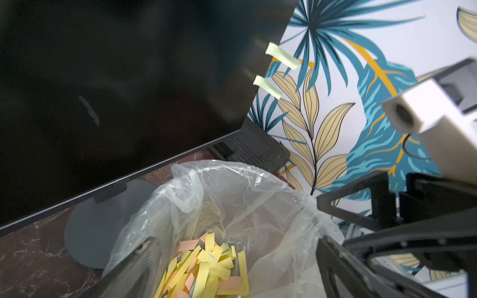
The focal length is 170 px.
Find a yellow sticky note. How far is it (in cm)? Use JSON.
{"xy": [209, 237], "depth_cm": 34.2}
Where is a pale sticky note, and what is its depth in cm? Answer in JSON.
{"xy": [260, 82], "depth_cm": 37.7}
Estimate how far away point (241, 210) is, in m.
0.28
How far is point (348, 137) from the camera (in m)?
0.55
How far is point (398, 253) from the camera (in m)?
0.10
